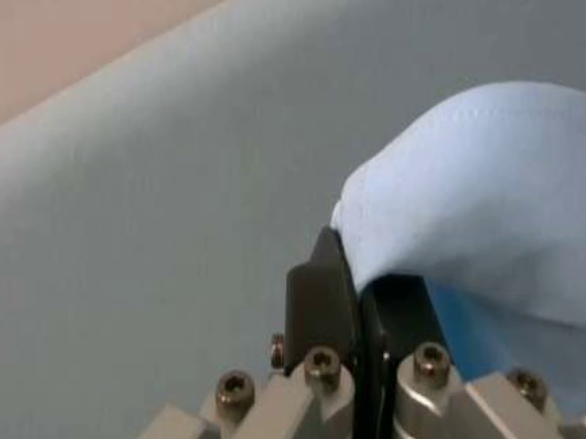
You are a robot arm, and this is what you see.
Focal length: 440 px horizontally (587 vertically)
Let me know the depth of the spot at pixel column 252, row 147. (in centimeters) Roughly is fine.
About 44 centimeters
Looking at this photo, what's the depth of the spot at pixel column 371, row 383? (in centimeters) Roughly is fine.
About 10 centimeters
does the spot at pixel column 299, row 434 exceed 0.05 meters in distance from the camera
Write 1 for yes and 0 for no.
1
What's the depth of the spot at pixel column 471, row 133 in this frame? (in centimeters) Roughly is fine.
About 11 centimeters
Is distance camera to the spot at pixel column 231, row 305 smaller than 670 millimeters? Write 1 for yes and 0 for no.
1
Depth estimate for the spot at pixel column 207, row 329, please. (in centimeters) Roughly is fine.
About 49 centimeters
